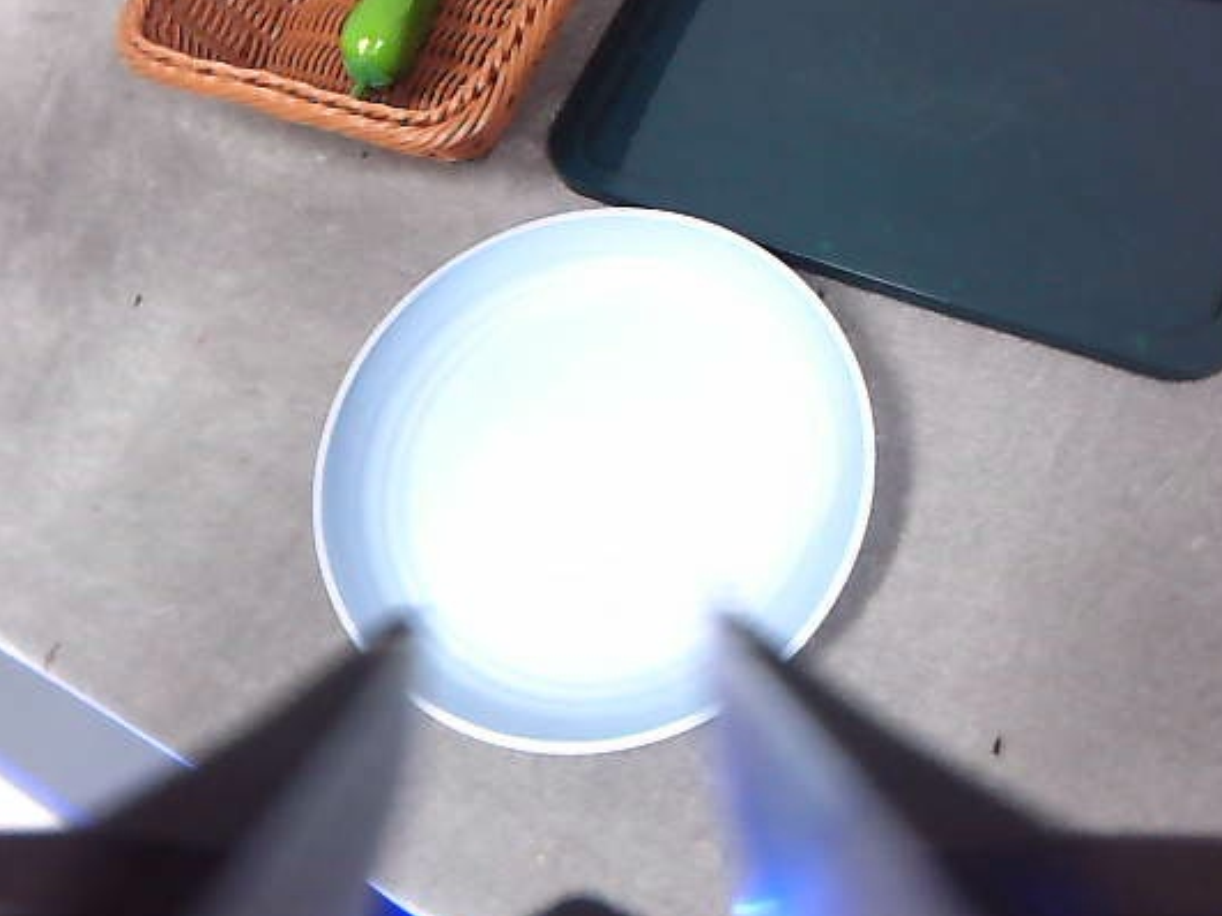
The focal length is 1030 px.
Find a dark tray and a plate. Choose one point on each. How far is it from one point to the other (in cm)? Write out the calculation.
Dark tray: pixel (1016, 134), depth ~ 38.2 cm
Plate: pixel (601, 436), depth ~ 38.2 cm
Gap across the image ~ 18.7 cm
Depth gap = 38.2 - 38.2 = 0.0 cm
Straight-line distance = sqrt(gap across the image**2 + depth gap**2) = sqrt(18.7**2 + 0.0**2) = 18.7 cm
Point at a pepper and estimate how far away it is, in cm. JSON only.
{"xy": [387, 31], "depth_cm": 42.6}
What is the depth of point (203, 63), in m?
0.41
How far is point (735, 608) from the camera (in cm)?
34.5
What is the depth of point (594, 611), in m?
0.36
